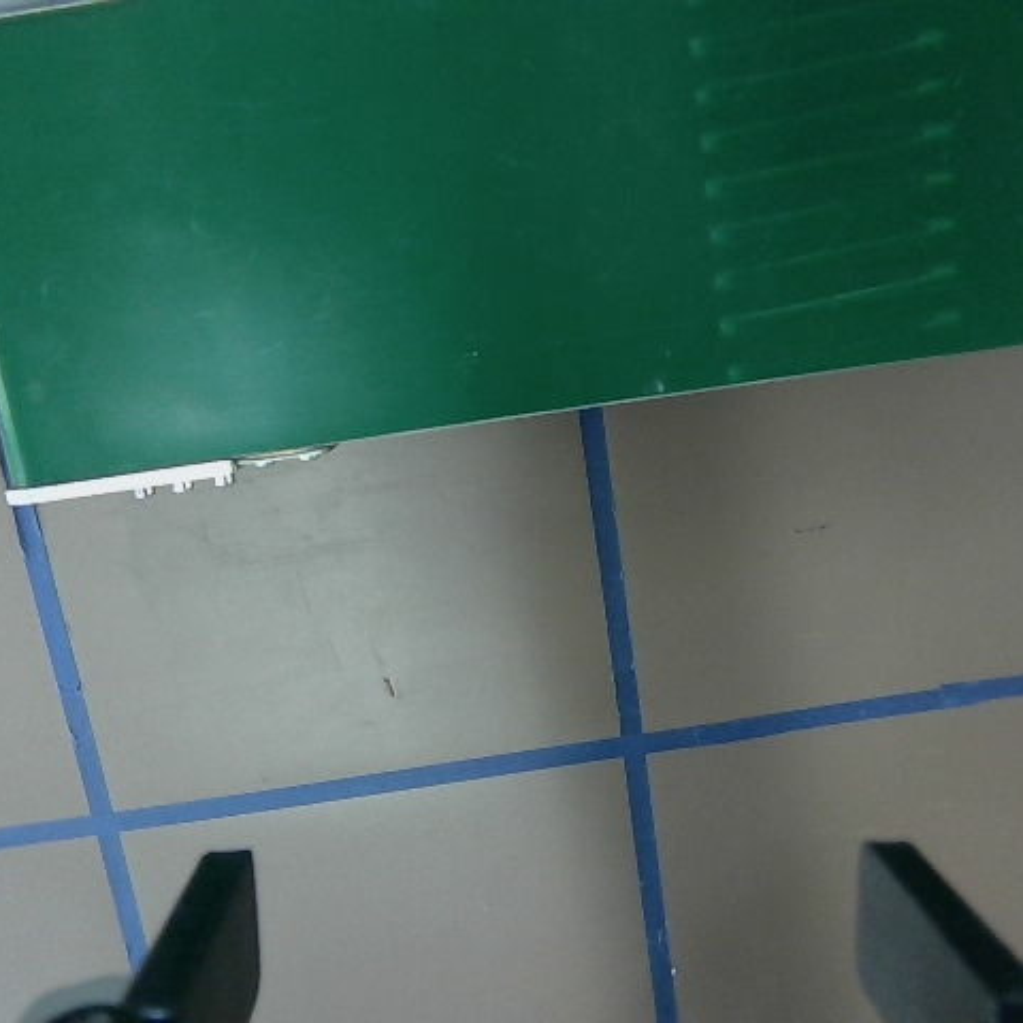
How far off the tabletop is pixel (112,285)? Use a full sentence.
Relative to the tabletop, the height of pixel (112,285) is 7.0 centimeters.

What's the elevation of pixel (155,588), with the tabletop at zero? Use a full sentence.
Relative to the tabletop, the height of pixel (155,588) is 0.0 centimeters.

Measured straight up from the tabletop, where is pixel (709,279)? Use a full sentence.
Pixel (709,279) is 7.3 centimeters above the tabletop.

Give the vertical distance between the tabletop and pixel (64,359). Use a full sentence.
Relative to the tabletop, the height of pixel (64,359) is 7.1 centimeters.

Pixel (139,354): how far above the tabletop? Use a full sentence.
Measured up from the tabletop, pixel (139,354) is at 7.1 centimeters.

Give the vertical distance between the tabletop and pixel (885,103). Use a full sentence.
Relative to the tabletop, the height of pixel (885,103) is 7.1 centimeters.

